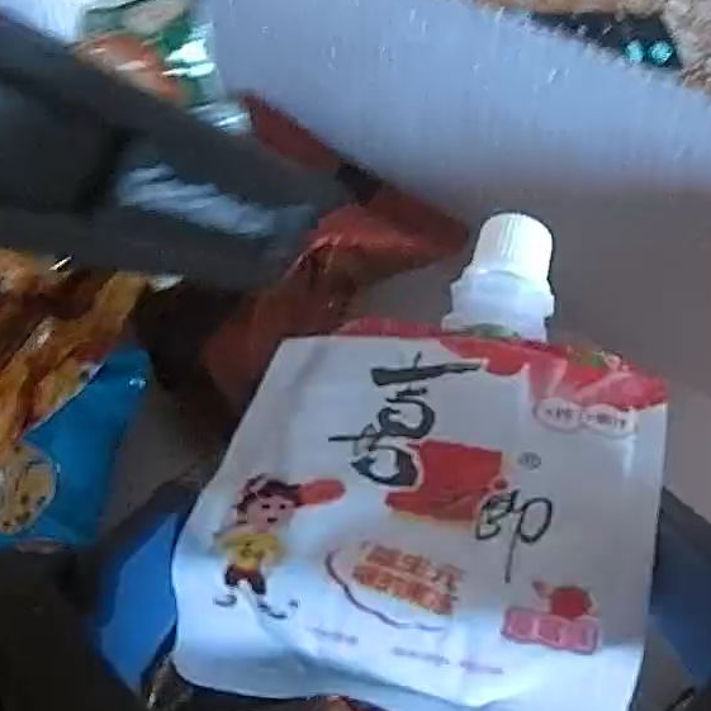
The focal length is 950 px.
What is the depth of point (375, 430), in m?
0.137
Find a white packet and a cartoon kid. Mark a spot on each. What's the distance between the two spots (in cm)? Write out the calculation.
White packet: at (422, 530), depth ≈ 12.3 cm
Cartoon kid: at (266, 502), depth ≈ 12.6 cm
Offset in the image plane ≈ 2.1 cm
Depth offset = 12.6 - 12.3 = 0.3 cm
Distance = √(offset in the image plane² + depth offset²) = √(2.1² + 0.3²) = 2.1 cm
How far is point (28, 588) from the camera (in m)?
0.084
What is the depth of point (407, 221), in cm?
27.7
